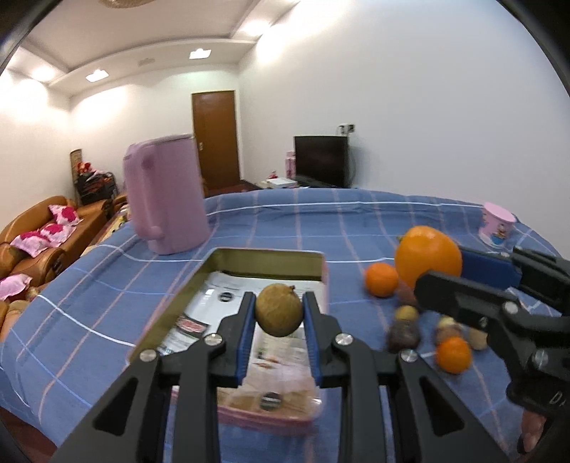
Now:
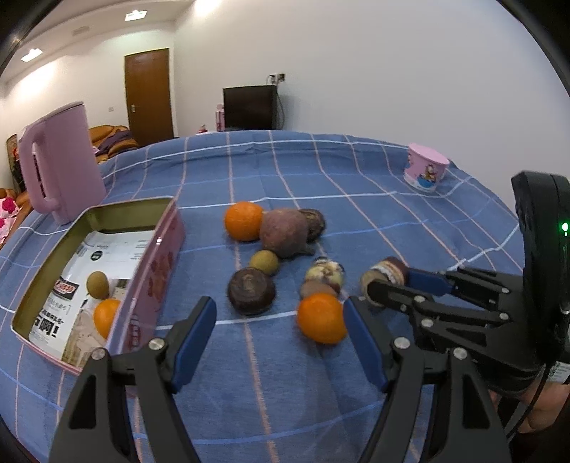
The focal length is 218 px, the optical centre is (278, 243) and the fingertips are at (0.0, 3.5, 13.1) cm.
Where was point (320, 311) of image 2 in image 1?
[456, 349]
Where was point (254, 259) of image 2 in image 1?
[400, 313]
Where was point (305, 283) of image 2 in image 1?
[439, 331]
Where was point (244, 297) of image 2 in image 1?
[405, 342]
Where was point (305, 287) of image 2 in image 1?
[440, 334]
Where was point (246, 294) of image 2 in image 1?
[406, 340]
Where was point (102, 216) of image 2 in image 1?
[228, 258]
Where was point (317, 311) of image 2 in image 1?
[454, 350]
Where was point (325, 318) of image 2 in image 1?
[460, 354]
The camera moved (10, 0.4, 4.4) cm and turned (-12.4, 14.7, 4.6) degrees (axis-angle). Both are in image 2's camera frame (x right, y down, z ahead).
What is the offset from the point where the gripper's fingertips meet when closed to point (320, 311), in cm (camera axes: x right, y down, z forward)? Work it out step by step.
Same point in image 1: (456, 349)
Lens distortion: too large to triangulate
Depth ≈ 14.0 cm
Right of the camera ≈ 2.8 cm
Down from the camera ≈ 4.6 cm
From the fingertips = (right, down, depth) - fingertips = (2.8, 4.6, 14.0) - (0.0, 3.5, 13.1) = (2.8, 1.1, 0.9) cm
Between the fingers? maybe
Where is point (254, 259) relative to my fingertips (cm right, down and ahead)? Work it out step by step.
Same point in image 1: (400, 313)
Lens distortion: too large to triangulate
Depth ≈ 19.0 cm
Right of the camera = (x - centre x) × depth / focal length = (254 - 278) × 19.0 / 218 = -2.1 cm
Down from the camera = (y - centre y) × depth / focal length = (259 - 243) × 19.0 / 218 = 1.4 cm
From the fingertips = (right, down, depth) - fingertips = (-2.1, 1.4, 19.0) - (0.0, 3.5, 13.1) = (-2.1, -2.1, 5.9) cm
Between the fingers? no
